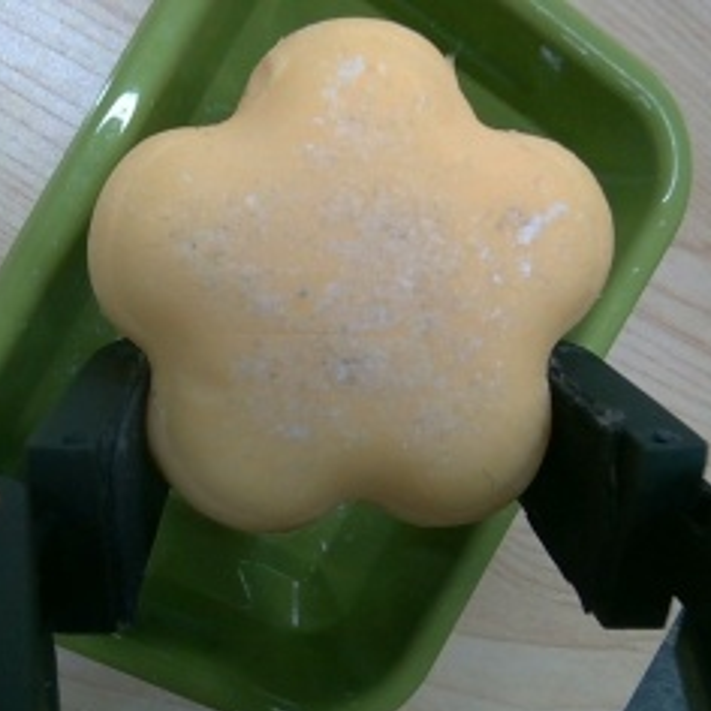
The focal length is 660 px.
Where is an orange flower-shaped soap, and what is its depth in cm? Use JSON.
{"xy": [350, 245], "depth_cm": 6.9}
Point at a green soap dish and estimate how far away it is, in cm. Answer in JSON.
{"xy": [293, 625], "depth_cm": 12.9}
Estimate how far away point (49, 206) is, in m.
0.091
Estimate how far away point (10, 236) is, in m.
0.122
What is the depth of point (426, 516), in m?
0.079
